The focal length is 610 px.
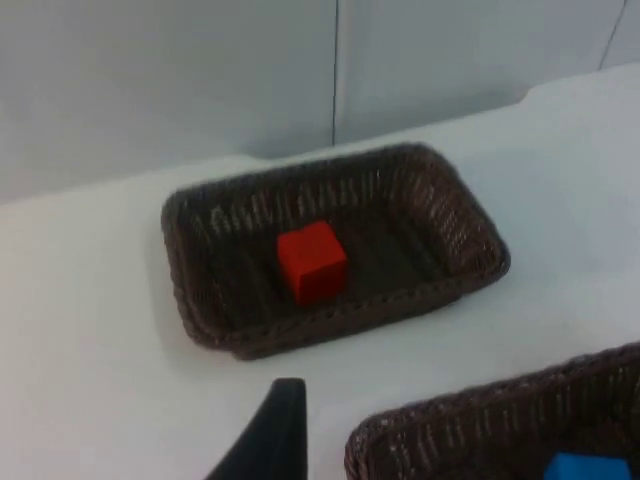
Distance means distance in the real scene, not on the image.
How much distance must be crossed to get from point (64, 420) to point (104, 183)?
11.52 inches

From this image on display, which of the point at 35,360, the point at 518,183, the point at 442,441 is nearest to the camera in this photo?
the point at 442,441

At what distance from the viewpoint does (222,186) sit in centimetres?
60.1

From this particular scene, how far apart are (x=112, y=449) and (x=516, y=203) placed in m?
0.483

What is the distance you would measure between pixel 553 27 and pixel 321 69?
31.4cm

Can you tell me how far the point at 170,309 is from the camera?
0.591 metres

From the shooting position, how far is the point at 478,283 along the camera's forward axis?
531 millimetres

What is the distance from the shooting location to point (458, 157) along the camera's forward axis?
29.32 inches

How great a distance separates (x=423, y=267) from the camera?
2.004 feet

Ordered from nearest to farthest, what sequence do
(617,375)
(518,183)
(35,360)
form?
1. (617,375)
2. (35,360)
3. (518,183)

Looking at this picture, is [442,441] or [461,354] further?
[461,354]

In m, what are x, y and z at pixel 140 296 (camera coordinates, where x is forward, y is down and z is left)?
(0.602, 0.045, 0.179)

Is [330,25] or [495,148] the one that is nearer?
[330,25]

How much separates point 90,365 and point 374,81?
0.451 m

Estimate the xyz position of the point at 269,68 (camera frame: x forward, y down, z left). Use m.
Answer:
(0.674, -0.200, 0.060)

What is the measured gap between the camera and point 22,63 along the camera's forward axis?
0.573 m

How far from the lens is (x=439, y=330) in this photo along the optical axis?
1.896 ft

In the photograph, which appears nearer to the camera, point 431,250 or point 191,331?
point 191,331

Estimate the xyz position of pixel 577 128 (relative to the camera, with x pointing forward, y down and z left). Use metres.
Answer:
(0.785, -0.155, -0.322)

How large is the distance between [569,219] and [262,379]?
1.248ft

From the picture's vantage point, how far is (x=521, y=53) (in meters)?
0.795

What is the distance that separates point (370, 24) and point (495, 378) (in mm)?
400

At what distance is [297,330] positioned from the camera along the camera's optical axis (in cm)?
49.5
